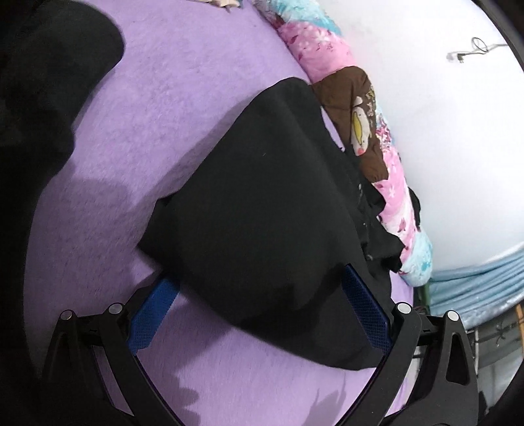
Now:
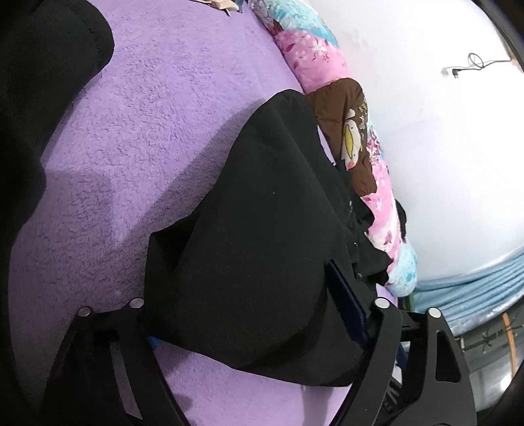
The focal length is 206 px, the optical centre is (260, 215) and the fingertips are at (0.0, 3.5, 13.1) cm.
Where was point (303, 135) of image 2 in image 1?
[307, 118]
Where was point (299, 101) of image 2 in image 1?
[302, 87]
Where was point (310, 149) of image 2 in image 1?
[315, 132]
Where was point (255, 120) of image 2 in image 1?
[258, 103]
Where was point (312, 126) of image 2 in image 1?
[316, 110]
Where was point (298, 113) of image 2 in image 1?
[301, 98]
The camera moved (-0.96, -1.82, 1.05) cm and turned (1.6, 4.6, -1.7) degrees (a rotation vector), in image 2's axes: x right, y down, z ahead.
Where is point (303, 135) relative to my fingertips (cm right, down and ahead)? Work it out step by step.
In image 1: (307, 118)
Lens distortion: too large to triangulate
Depth ≈ 24.6 cm
Right of the camera ≈ 5.5 cm
Down from the camera ≈ -10.3 cm
Offset = (right, down, depth) - fingertips = (5.5, -10.3, 24.6) - (0.0, 3.5, 13.1) = (5.5, -13.8, 11.5) cm
Is that point where the fingertips would close? no
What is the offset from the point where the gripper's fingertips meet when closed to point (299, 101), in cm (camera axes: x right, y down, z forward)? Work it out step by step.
In image 1: (302, 87)
Lens distortion: too large to triangulate
Depth ≈ 24.8 cm
Right of the camera ≈ 5.4 cm
Down from the camera ≈ -15.7 cm
Offset = (right, down, depth) - fingertips = (5.4, -15.7, 24.8) - (0.0, 3.5, 13.1) = (5.4, -19.2, 11.7) cm
Is that point where the fingertips would close? no
